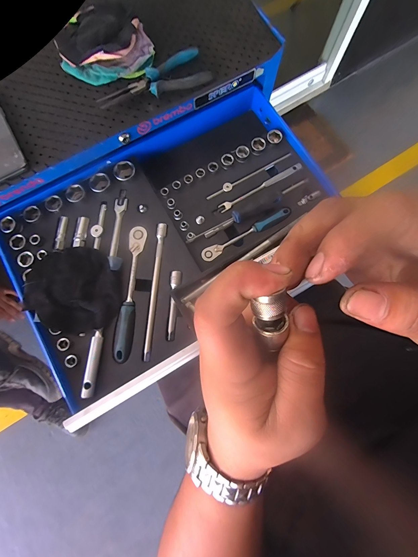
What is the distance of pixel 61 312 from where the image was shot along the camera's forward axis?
435mm

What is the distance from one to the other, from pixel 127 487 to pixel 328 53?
2.441 m

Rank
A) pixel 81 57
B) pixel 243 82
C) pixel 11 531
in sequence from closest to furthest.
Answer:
pixel 81 57
pixel 243 82
pixel 11 531

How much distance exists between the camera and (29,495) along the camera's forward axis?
1.191m

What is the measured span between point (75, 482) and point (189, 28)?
1.675 meters

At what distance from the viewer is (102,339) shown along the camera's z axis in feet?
1.432

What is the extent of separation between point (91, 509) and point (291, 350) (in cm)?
157.2

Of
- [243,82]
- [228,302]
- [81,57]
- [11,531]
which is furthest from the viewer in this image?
[11,531]

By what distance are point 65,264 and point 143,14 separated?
19.45 inches

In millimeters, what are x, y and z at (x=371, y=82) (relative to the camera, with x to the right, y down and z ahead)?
(1045, -1264, 1646)

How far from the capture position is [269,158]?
509 millimetres

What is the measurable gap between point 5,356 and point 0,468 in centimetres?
86.1

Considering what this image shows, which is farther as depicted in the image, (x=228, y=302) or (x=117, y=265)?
(x=117, y=265)

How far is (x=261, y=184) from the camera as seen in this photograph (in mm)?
499

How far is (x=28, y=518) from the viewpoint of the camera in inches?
46.27

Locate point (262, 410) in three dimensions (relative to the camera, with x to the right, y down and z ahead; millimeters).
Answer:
(27, 65, 126)

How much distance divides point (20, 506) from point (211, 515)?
5.274 ft

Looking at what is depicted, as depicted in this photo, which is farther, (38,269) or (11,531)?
(11,531)

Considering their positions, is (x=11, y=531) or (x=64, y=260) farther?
(x=11, y=531)

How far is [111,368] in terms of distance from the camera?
431 millimetres

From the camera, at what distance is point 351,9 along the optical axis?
1.250m

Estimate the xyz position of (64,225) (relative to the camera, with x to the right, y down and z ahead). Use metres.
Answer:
(-0.274, -0.100, 0.482)

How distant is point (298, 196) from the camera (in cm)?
48.8
